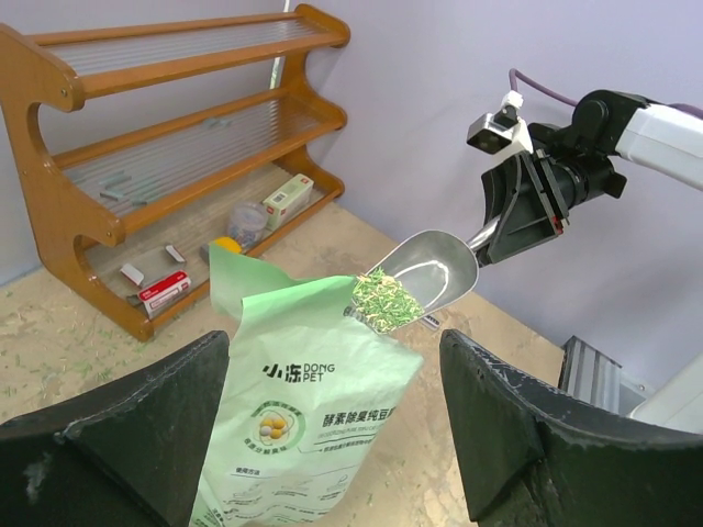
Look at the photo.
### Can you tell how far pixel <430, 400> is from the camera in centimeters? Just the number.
61.4

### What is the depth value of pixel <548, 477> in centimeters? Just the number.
6.8

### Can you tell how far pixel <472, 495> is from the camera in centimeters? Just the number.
10.9

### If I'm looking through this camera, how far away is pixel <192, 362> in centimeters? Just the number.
11.4

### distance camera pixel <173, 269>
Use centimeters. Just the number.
61.0

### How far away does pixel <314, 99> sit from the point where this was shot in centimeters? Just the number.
79.6

